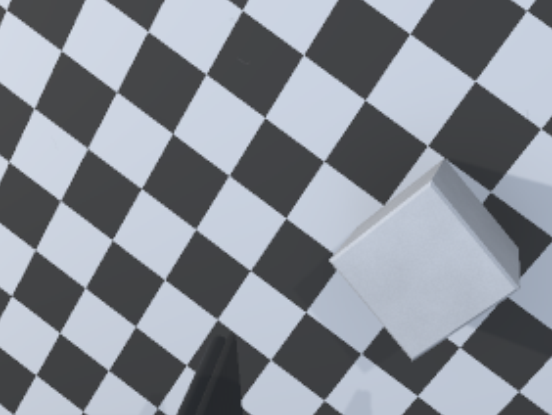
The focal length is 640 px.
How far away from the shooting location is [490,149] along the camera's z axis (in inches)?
9.67

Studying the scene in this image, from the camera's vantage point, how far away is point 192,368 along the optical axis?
12.63 inches

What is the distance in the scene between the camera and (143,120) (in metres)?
0.297

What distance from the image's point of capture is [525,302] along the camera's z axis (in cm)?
25.5

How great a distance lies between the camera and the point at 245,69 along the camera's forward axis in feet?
0.898

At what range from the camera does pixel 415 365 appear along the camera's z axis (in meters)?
0.279

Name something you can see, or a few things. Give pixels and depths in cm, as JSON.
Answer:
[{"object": "cube", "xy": [429, 261], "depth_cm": 21.6}]
